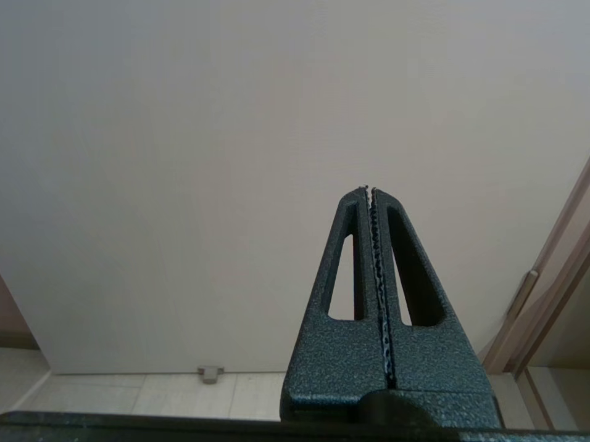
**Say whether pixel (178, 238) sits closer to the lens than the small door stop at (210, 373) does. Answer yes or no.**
Yes

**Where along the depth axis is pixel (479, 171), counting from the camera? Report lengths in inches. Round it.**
22in from the camera.

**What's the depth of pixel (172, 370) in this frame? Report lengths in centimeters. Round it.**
That's 86cm.

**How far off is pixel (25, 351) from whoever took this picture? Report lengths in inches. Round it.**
Roughly 36in from the viewpoint.

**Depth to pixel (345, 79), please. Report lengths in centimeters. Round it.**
Depth: 48cm.

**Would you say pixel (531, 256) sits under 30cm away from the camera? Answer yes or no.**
No

